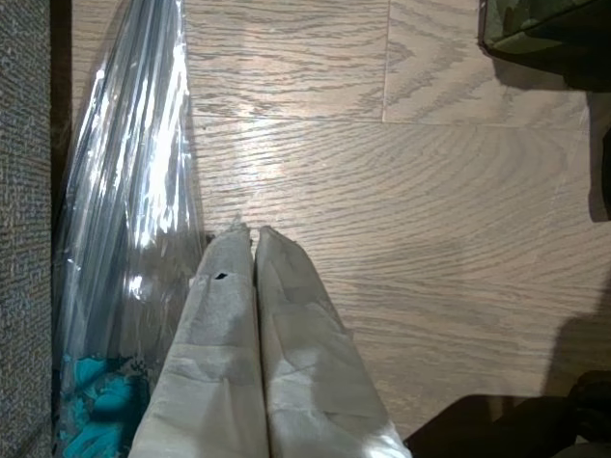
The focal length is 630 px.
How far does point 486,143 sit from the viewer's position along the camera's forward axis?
57.7 centimetres

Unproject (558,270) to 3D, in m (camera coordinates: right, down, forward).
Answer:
(0.216, 0.038, 0.593)

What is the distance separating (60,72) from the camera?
51.8 centimetres

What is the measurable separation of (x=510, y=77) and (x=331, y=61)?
0.495 feet

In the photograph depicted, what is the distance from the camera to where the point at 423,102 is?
22.35 inches

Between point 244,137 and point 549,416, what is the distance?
37.2 centimetres

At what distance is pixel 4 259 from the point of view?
30.4cm

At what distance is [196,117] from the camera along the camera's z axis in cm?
54.0

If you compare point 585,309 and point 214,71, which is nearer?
point 214,71

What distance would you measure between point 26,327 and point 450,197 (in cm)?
37.6

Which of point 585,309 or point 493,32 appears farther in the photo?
point 585,309

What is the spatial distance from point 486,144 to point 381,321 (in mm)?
176

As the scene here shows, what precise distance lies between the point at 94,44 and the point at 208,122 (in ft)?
0.386

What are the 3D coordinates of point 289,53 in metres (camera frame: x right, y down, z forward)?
(-0.017, -0.148, 0.549)

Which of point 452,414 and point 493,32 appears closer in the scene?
point 493,32

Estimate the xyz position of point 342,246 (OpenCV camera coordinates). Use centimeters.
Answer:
(2.9, 1.6, 56.4)

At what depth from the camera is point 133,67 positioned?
0.493m

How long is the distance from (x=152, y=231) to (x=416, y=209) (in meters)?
0.233

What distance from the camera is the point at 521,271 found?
0.588 m

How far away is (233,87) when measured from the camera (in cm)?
54.3

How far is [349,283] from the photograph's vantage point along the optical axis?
566mm
